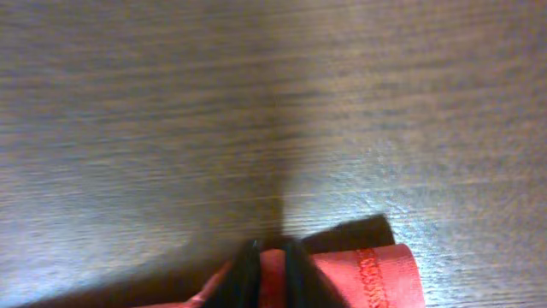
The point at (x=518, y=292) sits 11 centimeters from the camera.
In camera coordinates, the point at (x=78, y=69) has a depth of 10 centimeters.
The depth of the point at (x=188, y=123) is 10 centimeters.
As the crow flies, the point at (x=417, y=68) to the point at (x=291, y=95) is 5 centimeters.
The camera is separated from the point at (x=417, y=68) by 10 centimeters.
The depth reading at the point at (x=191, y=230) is 11 centimeters.
